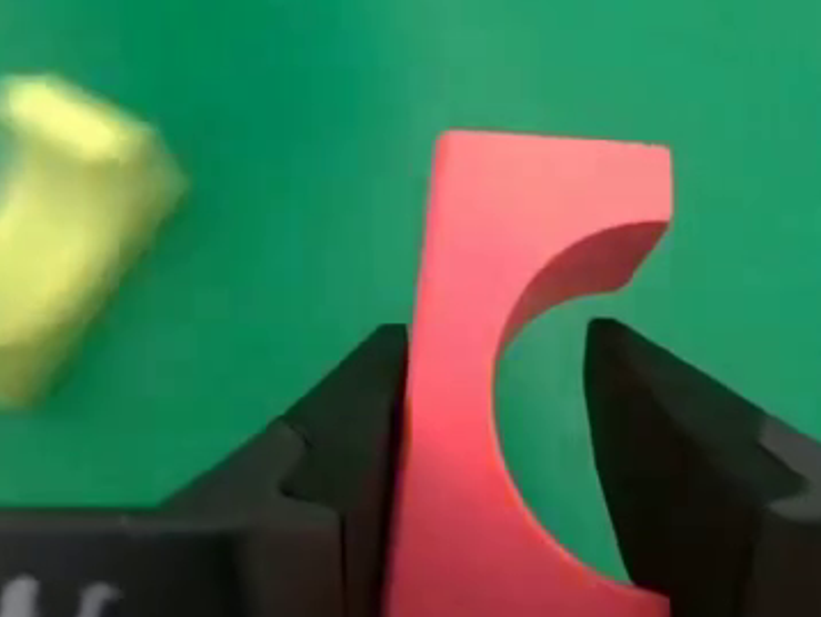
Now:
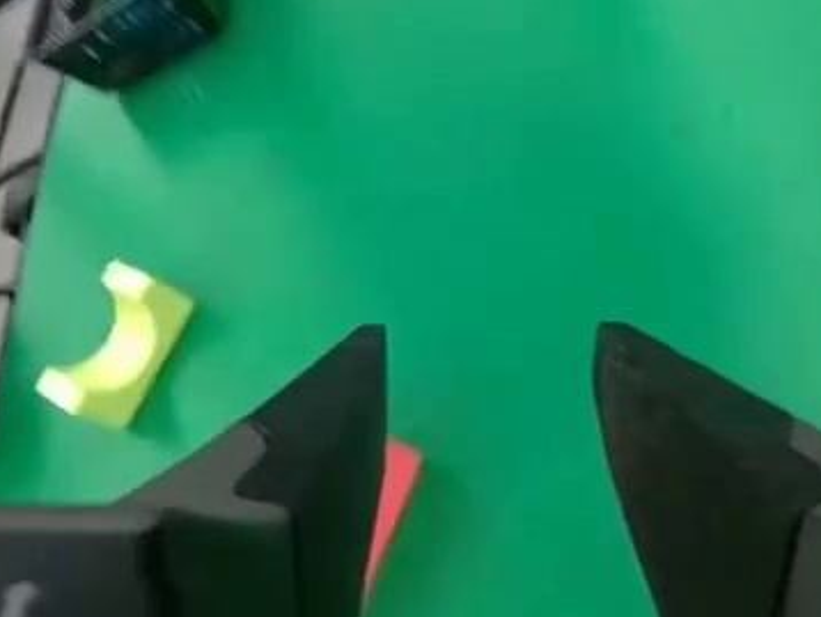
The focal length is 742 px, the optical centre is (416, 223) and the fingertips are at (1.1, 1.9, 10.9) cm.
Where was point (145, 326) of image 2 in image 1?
[78, 211]
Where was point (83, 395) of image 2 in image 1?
out of view
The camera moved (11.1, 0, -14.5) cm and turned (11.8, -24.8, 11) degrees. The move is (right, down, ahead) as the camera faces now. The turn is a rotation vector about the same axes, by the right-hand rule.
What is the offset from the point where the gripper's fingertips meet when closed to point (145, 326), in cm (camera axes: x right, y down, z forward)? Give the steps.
Match in image 1: (78, 211)
Lens distortion: small
Without the rotation = (78, 211) rotated by (-11.8, 24.8, -11) degrees = (434, 392)
Shift in x = 434 - 145 = 289 px
Pixels from centre = 434 - 416 = 18 px
Depth = (focal length * move right - pixels from centre * move ahead) / shift = (742 * 11.1 - 18 * (-14.5)) / 289 = (8236.2 - (-261)) / 289 = 8497.2 / 289 = 29.4 cm
Right of the camera = (x - centre x) * depth / focal length = (145 - 416) * 29.4 / 742 = -10.7 cm
Down from the camera = (y - centre y) * depth / focal length = (326 - 223) * 29.4 / 742 = 4.1 cm
Offset = (right, down, depth) - fingertips = (-10.7, 4.1, 29.4) - (1.1, 1.9, 10.9) = (-11.8, 2.2, 18.5) cm
Is that point where the fingertips would close? no
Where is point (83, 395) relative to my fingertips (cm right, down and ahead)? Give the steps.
Match in image 1: out of view, so can't triangulate
Depth ~ 28.2 cm
Right of the camera = (x - centre x) * depth / focal length = (83 - 416) * 28.2 / 742 = -12.7 cm
Down from the camera = (y - centre y) * depth / focal length = (395 - 223) * 28.2 / 742 = 6.5 cm
Offset = (right, down, depth) - fingertips = (-12.7, 6.5, 28.2) - (1.1, 1.9, 10.9) = (-13.8, 4.6, 17.3) cm
Is that point where the fingertips would close? no
